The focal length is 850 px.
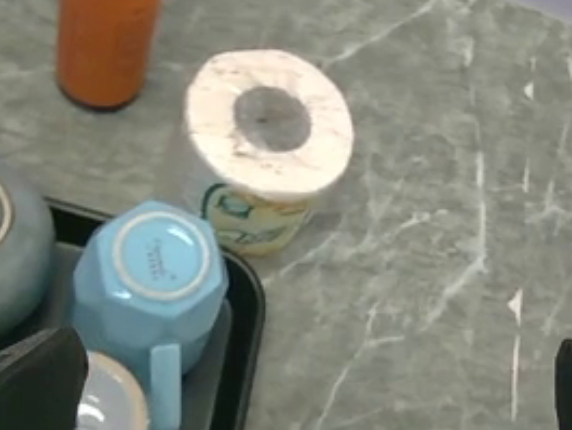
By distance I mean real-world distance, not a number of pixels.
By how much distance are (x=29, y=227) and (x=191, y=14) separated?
0.254 metres

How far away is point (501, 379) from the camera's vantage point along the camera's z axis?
562 mm

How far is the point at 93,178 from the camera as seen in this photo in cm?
54.6

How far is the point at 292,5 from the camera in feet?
2.154

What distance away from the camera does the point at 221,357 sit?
511mm

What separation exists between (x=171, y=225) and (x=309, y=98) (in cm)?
12.9

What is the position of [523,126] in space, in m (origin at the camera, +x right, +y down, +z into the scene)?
(0.191, -0.071, 0.669)

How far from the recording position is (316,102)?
19.74 inches

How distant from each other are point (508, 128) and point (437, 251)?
5.38 inches

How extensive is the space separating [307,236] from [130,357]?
0.592ft

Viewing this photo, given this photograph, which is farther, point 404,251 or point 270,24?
point 270,24

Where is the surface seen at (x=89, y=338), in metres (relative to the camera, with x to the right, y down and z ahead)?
(-0.099, 0.063, 0.435)

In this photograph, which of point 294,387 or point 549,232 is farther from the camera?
point 549,232

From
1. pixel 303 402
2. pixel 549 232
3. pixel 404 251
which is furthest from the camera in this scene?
pixel 549 232

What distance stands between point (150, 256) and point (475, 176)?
12.11 inches

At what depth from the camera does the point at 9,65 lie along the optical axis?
0.566 meters

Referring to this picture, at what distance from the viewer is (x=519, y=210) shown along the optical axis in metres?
0.629

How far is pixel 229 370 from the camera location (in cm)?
50.2

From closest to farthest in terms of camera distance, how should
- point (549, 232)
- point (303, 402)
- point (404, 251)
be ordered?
point (303, 402)
point (404, 251)
point (549, 232)

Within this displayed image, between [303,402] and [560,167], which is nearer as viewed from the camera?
[303,402]

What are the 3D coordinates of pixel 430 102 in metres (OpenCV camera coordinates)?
(0.113, -0.086, 0.652)

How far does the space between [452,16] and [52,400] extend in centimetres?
62.2

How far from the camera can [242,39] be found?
628mm
